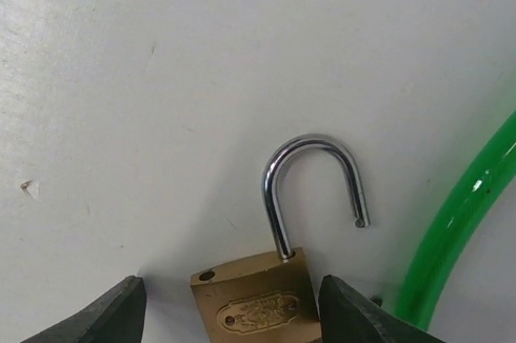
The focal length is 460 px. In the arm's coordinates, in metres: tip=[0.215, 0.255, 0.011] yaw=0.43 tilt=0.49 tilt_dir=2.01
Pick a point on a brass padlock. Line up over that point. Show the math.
Brass padlock: pixel (254, 291)
Going straight down, the gripper lands at: (232, 285)
Offset right in the image: about 0.007 m
Offset up in the image: about 0.002 m
Image right, in the arm's axes = (cos(yaw), sin(yaw)) = (cos(0.43), sin(0.43)) = (0.909, 0.417)
Image up, in the arm's axes = (-sin(yaw), cos(yaw)) = (-0.417, 0.909)
Move = offset right * image right + offset up * image up = 0.007 * (0.909, 0.417) + 0.002 * (-0.417, 0.909) = (0.006, 0.005) m
Target = tip + move = (0.215, 0.255) + (0.006, 0.005) = (0.221, 0.260) m
Distance to move = sqrt(0.006^2 + 0.005^2) = 0.008 m
Lined up before the move (within 0.02 m)? 0.008 < 0.02, so yes
